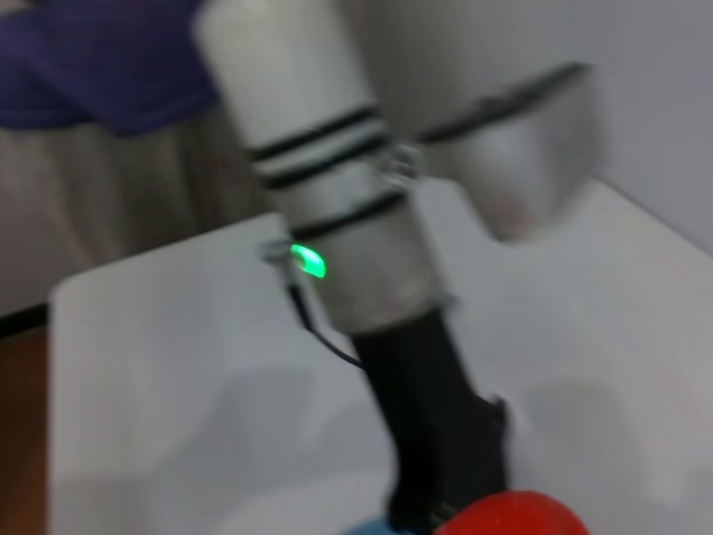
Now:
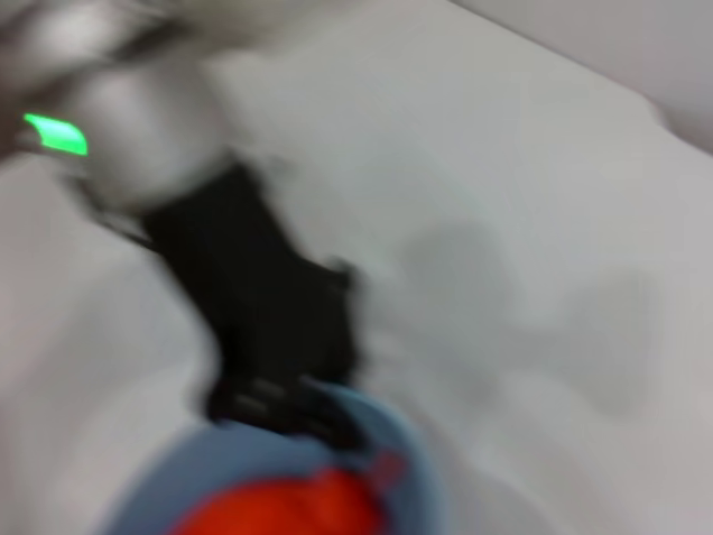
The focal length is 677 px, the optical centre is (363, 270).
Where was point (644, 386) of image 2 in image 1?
out of view
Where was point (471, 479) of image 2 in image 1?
out of view
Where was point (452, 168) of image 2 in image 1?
[623, 363]
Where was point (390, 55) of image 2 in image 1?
[570, 232]
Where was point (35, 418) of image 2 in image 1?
[186, 508]
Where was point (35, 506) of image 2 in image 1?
out of view
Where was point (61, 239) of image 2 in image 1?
[237, 336]
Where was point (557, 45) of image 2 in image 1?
out of view
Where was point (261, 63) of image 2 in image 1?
[443, 212]
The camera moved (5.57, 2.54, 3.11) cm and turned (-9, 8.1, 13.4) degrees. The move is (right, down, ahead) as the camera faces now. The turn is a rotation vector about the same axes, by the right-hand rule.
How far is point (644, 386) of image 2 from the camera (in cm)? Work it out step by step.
In image 1: out of view, so can't triangulate
Depth: about 35.5 cm
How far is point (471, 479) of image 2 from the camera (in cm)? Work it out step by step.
In image 1: out of view, so can't triangulate
Depth: about 34.3 cm
